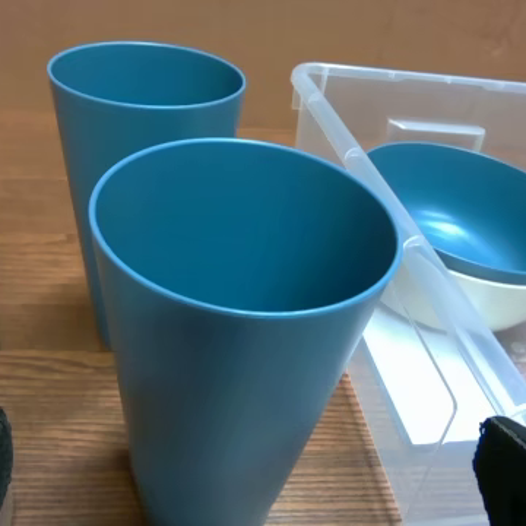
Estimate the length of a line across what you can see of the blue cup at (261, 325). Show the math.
Physical span ~ 12.6 cm
Endpoints: (229, 140), (287, 475)
Span in pixels = sqrt((287 - 229)**2 + (475 - 140)**2) = 340 px
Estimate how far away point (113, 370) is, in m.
0.287
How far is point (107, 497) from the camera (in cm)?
22.9
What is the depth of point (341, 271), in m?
0.180
